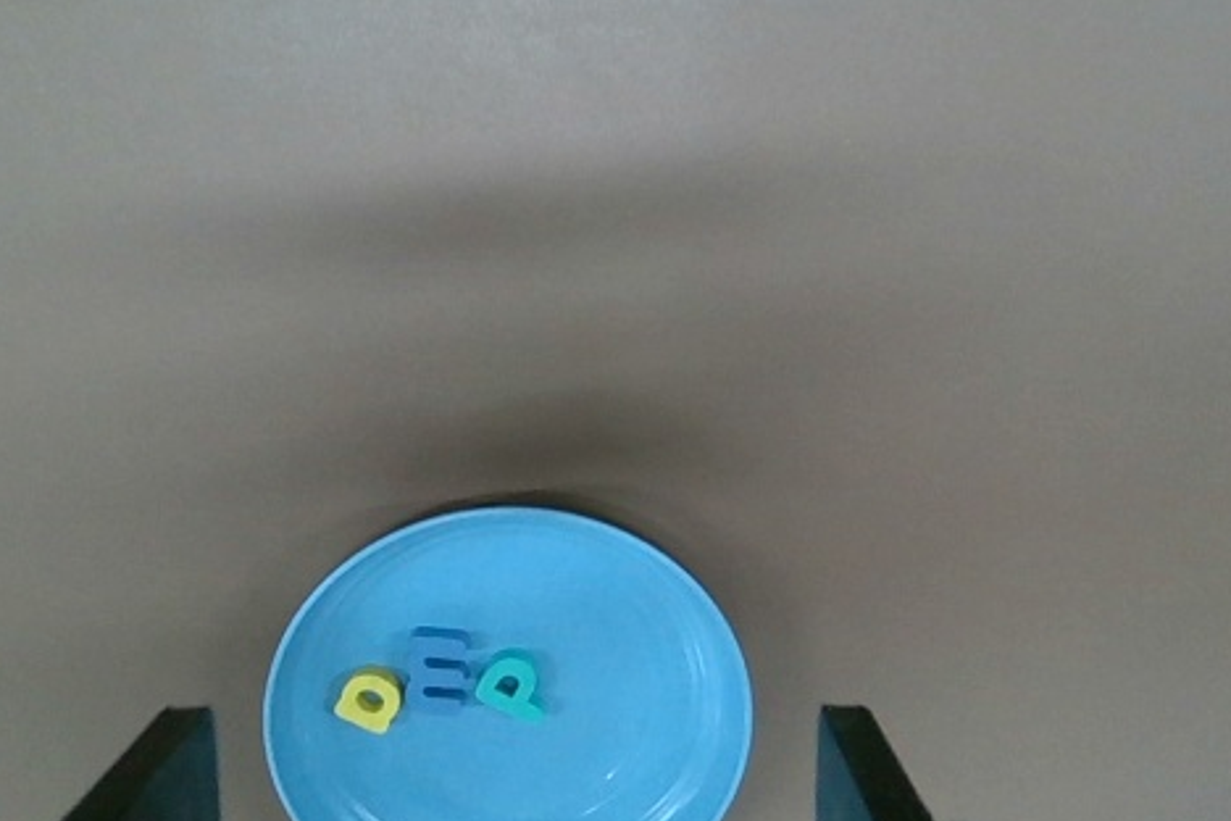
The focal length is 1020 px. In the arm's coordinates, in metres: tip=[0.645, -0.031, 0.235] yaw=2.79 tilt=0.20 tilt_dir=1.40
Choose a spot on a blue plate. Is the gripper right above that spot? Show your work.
Blue plate: at (474, 817)
Going straight down, the gripper lands at: (533, 329)
Error right in the picture ≈ -0.032 m
Error up in the picture ≈ -0.216 m
Picture right, in the arm's axes = (cos(yaw), sin(yaw)) = (cos(2.79), sin(2.79)) = (-0.939, 0.344)
Picture up, in the arm's axes = (-sin(yaw), cos(yaw)) = (-0.344, -0.939)
Move = error right × picture right + error up × picture up = -0.032 × (-0.939, 0.344) + (-0.216) × (-0.344, -0.939) = (0.104, 0.192) m
New position = tip + move = (0.645, -0.031) + (0.104, 0.192) = (0.749, 0.161) m
Length of the move = √(0.104² + 0.192²) = 0.218 m
Lined up (within 0.02 m)? 0.218 ≥ 0.02, so no
